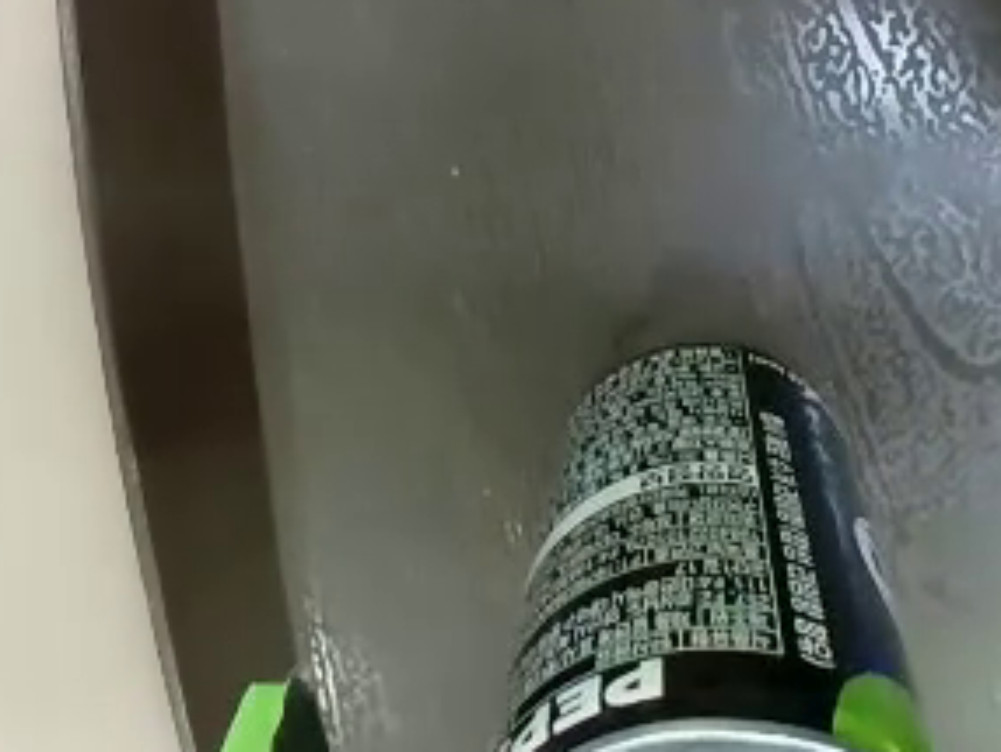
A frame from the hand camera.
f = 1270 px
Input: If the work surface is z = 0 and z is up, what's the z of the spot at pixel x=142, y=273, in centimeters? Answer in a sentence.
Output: It's 2 cm up.
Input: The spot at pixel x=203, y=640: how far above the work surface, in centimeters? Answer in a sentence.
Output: Its height is 2 cm.
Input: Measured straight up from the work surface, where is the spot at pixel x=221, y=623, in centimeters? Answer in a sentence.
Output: Its height is 2 cm.
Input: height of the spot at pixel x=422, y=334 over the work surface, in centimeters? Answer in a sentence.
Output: Its height is 0 cm.
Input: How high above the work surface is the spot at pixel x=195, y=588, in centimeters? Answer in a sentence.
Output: It's 2 cm up.
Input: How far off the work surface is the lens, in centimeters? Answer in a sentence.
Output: The camera is at 21 cm.
